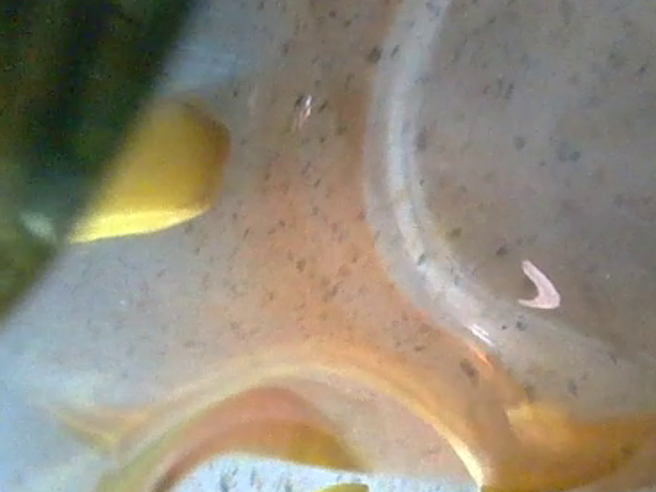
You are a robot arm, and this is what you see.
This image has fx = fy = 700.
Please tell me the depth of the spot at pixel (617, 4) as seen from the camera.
3.8 in
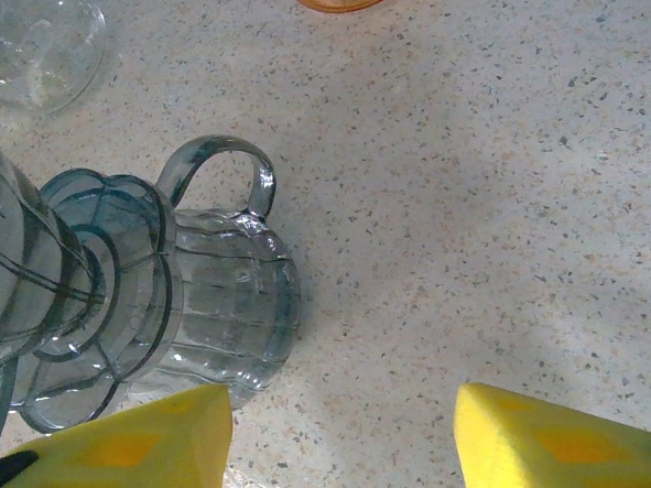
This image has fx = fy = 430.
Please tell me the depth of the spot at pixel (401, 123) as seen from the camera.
9.4 in
